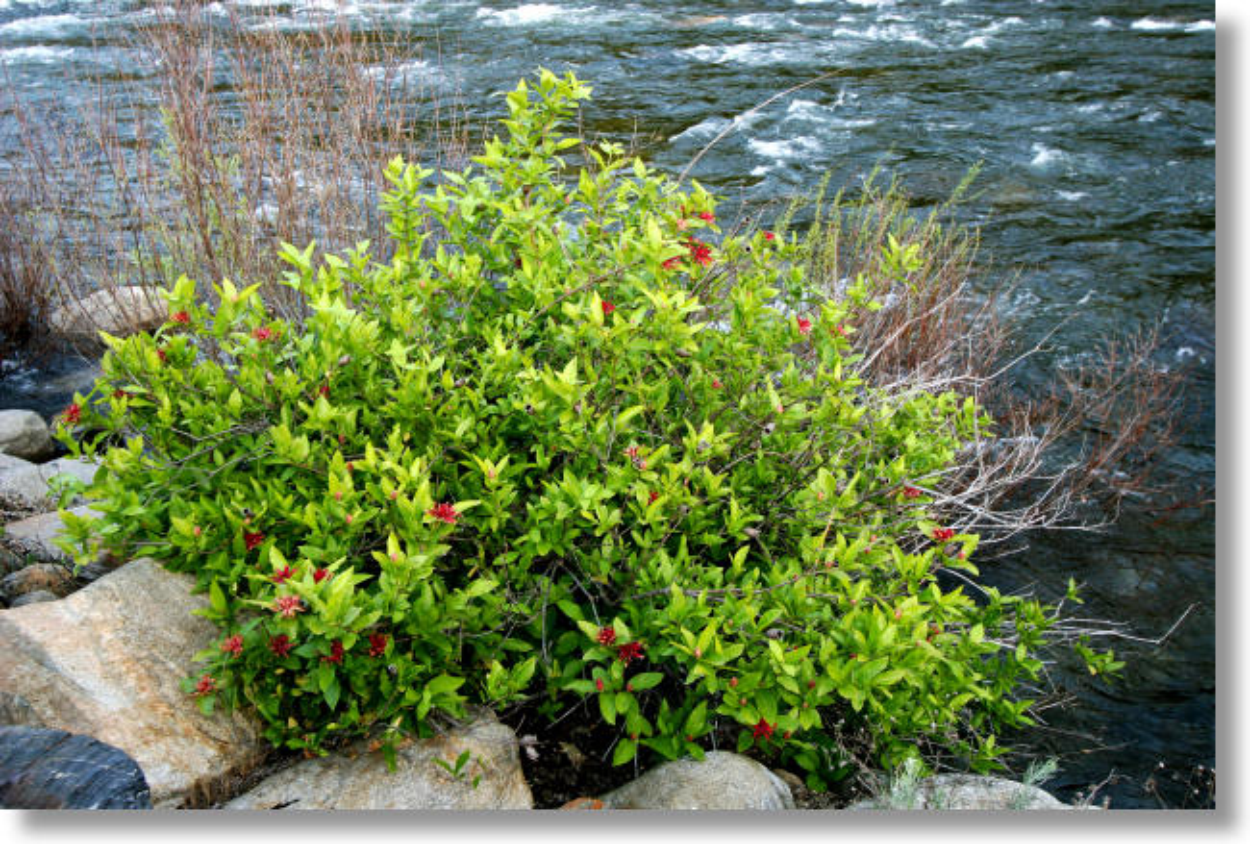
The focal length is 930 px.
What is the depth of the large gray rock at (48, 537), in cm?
250.4
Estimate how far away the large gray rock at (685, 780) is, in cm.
181.6
